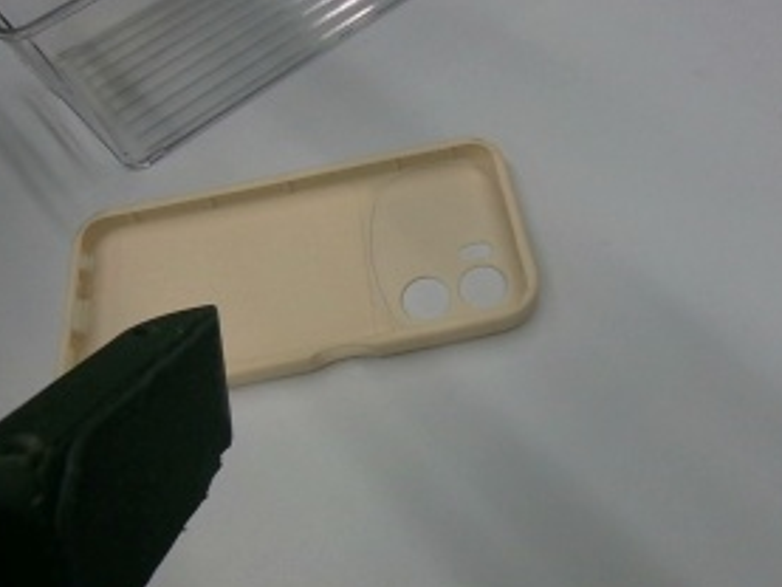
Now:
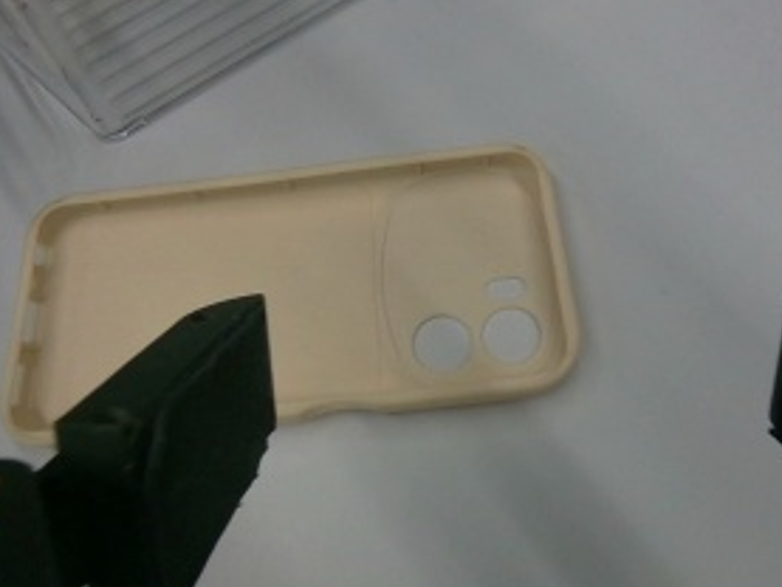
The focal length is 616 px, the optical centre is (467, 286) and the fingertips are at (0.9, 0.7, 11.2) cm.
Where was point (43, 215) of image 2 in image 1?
[84, 229]
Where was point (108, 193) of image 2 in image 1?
[138, 205]
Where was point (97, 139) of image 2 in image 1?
[125, 168]
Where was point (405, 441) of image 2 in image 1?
[396, 376]
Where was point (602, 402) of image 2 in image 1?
[561, 328]
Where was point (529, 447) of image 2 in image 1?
[502, 369]
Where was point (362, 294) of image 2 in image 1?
[355, 267]
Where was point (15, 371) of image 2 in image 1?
[67, 353]
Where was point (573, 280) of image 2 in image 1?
[530, 238]
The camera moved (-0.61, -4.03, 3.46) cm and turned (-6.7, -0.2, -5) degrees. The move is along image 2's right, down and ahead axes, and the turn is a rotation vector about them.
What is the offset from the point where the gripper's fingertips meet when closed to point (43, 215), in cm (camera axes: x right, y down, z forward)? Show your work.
Match in image 1: (84, 229)
Lens distortion: small
With the camera's turn undone = (84, 229) rotated by (6.7, 0.2, 5) degrees = (89, 121)
Shift in y = 121 - 215 = -94 px
Pixels from centre = 121 - 286 = -165 px
Depth = (focal length * move down - pixels from centre * move ahead) / shift = (616 * (-4.03) - (-165) * 3.46) / (-94) = (-2482.48 - (-570.9)) / (-94) = -1911.58 / (-94) = 20.3 cm
Right of the camera = (x - centre x) * depth / focal length = (43 - 467) * 20.3 / 616 = -14.0 cm
Down from the camera = (y - centre y) * depth / focal length = (215 - 286) * 20.3 / 616 = -2.3 cm
Offset = (right, down, depth) - fingertips = (-14.0, -2.3, 20.3) - (0.9, 0.7, 11.2) = (-14.9, -3.0, 9.1) cm
Between the fingers? no
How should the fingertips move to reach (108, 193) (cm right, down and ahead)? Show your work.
Match in image 1: (138, 205)
Lens distortion: small
With the camera's turn undone = (138, 205) rotated by (6.7, 0.2, 5) degrees = (144, 101)
Shift in y = 101 - 193 = -92 px
Pixels from centre = 101 - 286 = -185 px
Depth = (focal length * move down - pixels from centre * move ahead) / shift = (616 * (-4.03) - (-185) * 3.46) / (-92) = (-2482.48 - (-640.1)) / (-92) = -1842.38 / (-92) = 20.0 cm
Right of the camera ≈ -11.8 cm
Down from the camera ≈ -3.1 cm
Offset = (right, down, depth) - fingertips = (-11.8, -3.1, 20.0) - (0.9, 0.7, 11.2) = (-12.7, -3.8, 8.8) cm
Between the fingers? no
